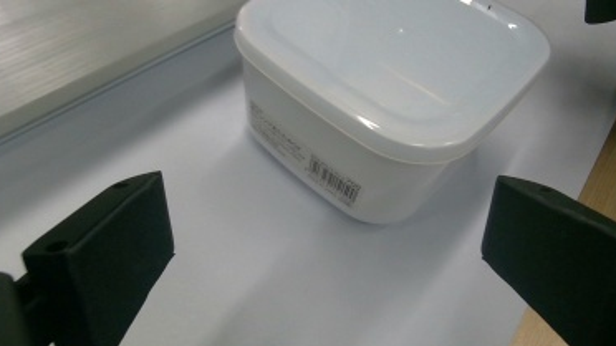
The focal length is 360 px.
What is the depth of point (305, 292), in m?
0.152
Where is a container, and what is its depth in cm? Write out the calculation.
Location: (386, 78)
Edge pixels: (249, 111), (505, 111)
Apparent size = 505 − 249 = 256 px
Real size ≈ 10.7 cm
Distance = focal length × real size / apparent size = 360 × 10.7 / 256 = 15.0 cm
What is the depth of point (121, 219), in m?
0.075
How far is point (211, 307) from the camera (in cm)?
14.4
